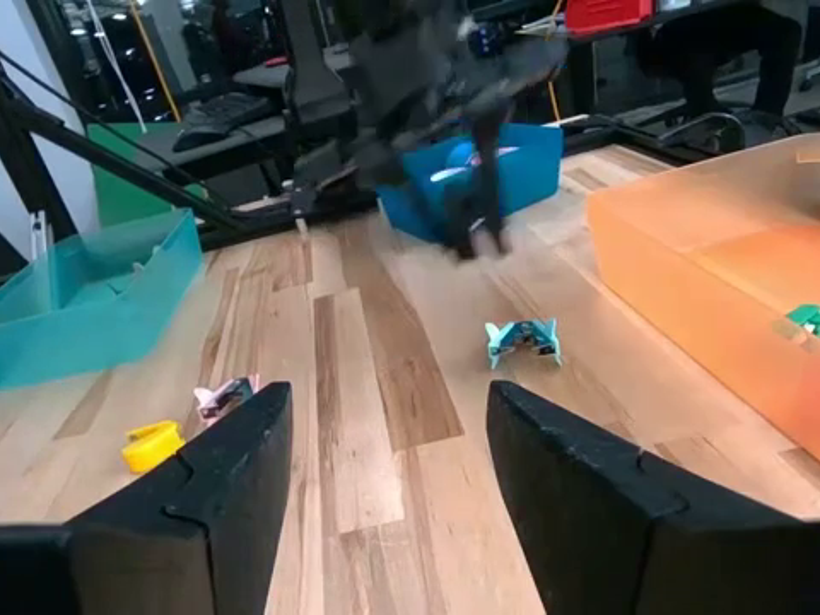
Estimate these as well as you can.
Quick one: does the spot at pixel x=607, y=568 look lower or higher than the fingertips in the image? Lower.
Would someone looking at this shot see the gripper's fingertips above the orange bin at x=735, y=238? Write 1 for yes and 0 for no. 0.
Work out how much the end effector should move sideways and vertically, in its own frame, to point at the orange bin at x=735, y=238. Right by 29.9 cm, down by 4.4 cm.
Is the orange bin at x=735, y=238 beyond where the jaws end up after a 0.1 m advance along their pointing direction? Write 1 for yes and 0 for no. 1
